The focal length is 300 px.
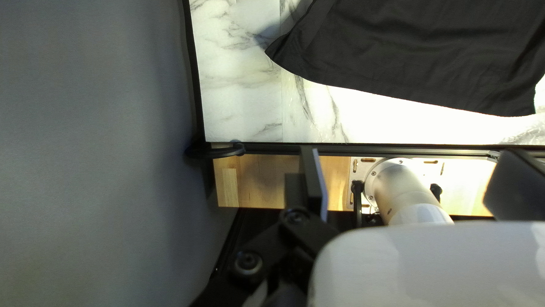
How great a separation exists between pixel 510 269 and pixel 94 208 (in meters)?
0.391

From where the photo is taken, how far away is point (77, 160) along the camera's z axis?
33.2 centimetres

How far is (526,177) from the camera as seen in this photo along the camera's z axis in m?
0.126

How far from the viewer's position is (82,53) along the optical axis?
335 mm

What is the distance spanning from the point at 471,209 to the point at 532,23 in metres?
0.350

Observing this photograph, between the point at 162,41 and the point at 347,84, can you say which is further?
the point at 347,84

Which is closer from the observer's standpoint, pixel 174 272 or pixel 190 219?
pixel 174 272

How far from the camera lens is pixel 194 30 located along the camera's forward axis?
548mm

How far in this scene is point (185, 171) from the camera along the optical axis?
60.8cm

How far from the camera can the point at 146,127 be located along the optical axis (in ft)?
1.517

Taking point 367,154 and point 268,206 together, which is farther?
point 268,206

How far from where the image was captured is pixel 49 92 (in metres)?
0.296

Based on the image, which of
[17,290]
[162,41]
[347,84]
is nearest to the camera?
[17,290]

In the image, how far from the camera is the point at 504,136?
0.568 metres

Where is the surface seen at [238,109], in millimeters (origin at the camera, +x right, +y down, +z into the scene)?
(-69, -101, 601)

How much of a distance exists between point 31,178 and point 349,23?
48.2cm

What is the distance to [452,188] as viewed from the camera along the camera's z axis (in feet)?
2.044

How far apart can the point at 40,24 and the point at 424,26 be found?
52.0 centimetres

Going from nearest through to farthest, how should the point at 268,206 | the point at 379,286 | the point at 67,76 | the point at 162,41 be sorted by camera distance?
the point at 379,286
the point at 67,76
the point at 162,41
the point at 268,206

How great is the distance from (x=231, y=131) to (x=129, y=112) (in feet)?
0.750

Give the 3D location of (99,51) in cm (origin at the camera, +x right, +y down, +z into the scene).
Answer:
(-20.2, -12.8, 36.0)

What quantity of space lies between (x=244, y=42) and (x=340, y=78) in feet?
0.594

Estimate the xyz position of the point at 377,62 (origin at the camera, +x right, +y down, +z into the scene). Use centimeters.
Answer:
(17.8, -17.2, 53.7)
